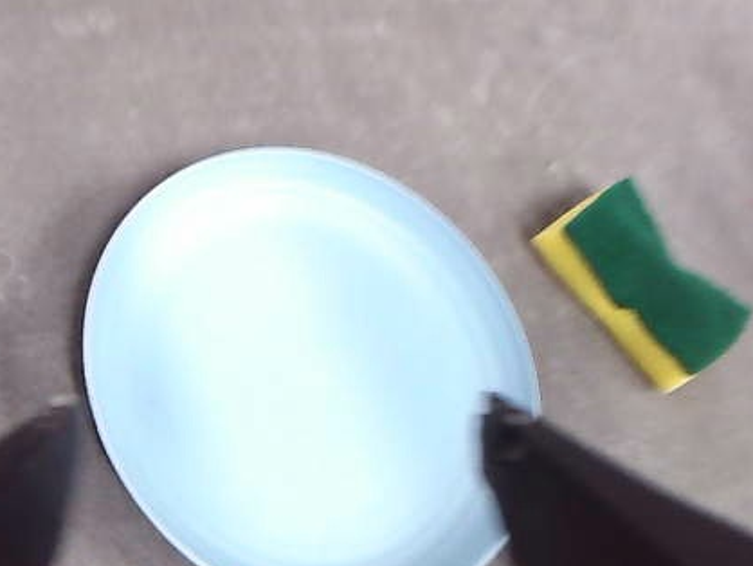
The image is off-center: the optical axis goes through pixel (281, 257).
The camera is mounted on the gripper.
<question>Give the coordinates of the sponge relative to where the fingertips meet when the gripper is closed, in inches, camera axes x right, y down, z forward.</question>
<answer>(7.8, 0.2, 11.1)</answer>
